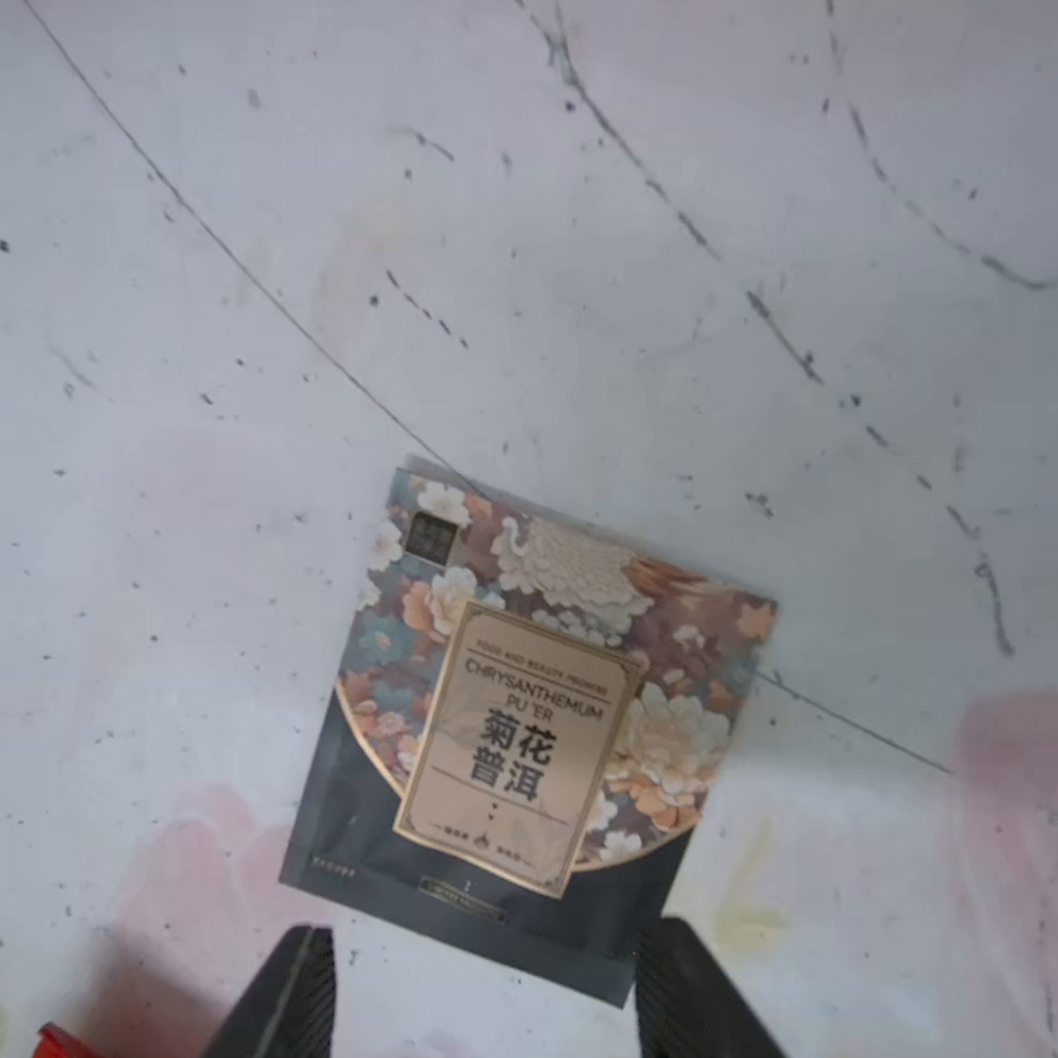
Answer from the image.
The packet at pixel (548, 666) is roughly 0.08 metres across.
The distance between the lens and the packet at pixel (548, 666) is 0.15 metres.
